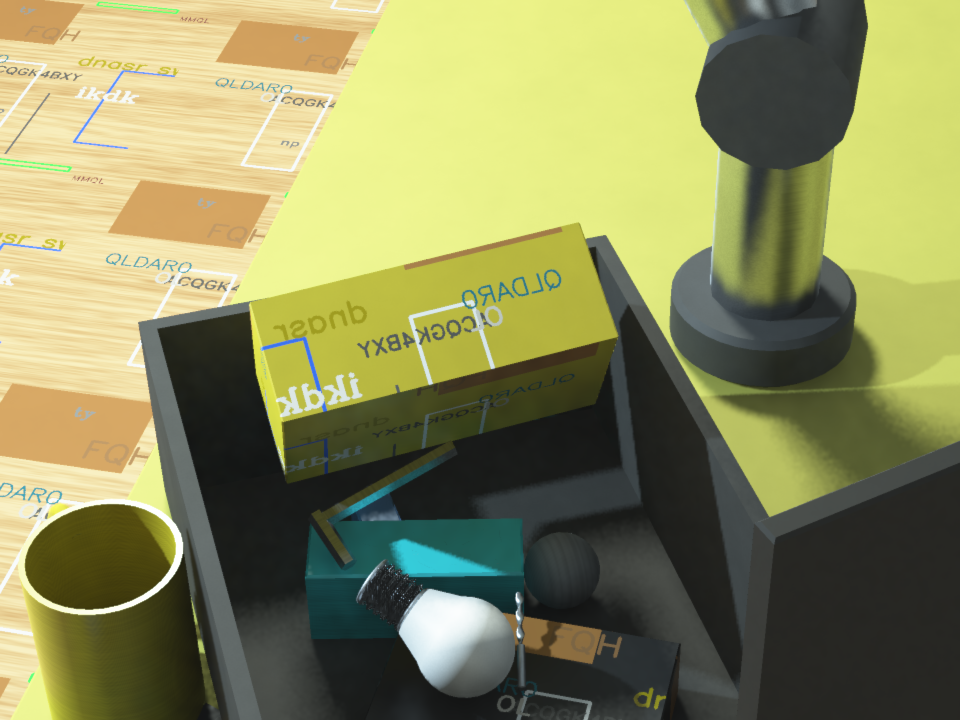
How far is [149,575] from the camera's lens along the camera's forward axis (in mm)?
1022

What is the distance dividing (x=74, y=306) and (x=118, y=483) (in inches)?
12.30

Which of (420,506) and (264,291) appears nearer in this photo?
(420,506)

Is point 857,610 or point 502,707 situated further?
point 502,707

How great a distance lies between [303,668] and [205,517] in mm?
123

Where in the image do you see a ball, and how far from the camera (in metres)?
(561, 570), 1.044 metres

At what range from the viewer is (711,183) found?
4.521ft

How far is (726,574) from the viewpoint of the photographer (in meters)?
1.004

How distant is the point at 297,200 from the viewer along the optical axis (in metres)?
1.372

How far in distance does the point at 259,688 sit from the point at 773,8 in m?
0.444

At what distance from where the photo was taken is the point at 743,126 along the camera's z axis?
43.64 inches

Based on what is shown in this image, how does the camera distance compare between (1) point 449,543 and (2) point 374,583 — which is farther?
(1) point 449,543

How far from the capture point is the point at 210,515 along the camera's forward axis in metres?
1.130

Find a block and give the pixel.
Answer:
(420, 555)

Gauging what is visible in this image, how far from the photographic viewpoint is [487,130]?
4.705 feet

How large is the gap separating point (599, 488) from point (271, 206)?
4.573ft

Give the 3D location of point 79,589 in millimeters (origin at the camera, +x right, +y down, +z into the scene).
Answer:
(-200, 115, 1021)

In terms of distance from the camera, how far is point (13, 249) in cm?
241.4

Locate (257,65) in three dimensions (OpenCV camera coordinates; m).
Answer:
(-0.297, -0.394, 2.729)
